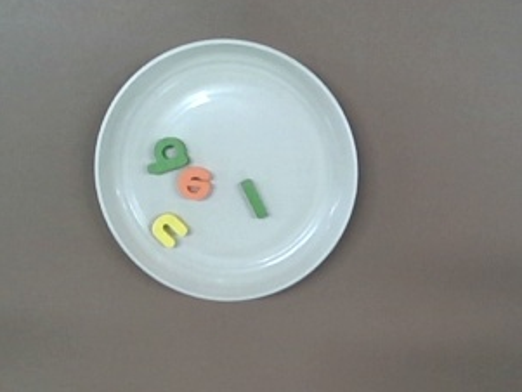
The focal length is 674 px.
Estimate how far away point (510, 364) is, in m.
0.572
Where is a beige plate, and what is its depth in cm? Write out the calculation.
Location: (268, 115)
Edge pixels: (94, 170), (358, 170)
Size in pixels = 358 - 94 = 264 px
Physical size ~ 19.9 cm
Distance from the camera = focal length * physical size / size in pixels = 674 * 19.9 / 264 = 50.8 cm
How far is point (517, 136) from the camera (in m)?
0.530
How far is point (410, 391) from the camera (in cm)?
57.7
